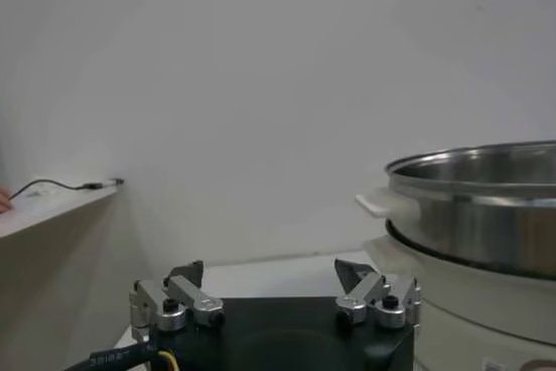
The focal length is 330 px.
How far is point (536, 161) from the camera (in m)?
0.431
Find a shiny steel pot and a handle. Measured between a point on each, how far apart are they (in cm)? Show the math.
Shiny steel pot: pixel (474, 204), depth ≈ 26.2 cm
Handle: pixel (385, 204), depth ≈ 33.3 cm
Difference across the image ≈ 4.4 cm
Depth difference = 33.3 − 26.2 = 7.1 cm
Total distance = √(difference across the image² + depth difference²) = √(4.4² + 7.1²) = 8.4 cm
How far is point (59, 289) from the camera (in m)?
0.785
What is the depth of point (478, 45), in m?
0.641
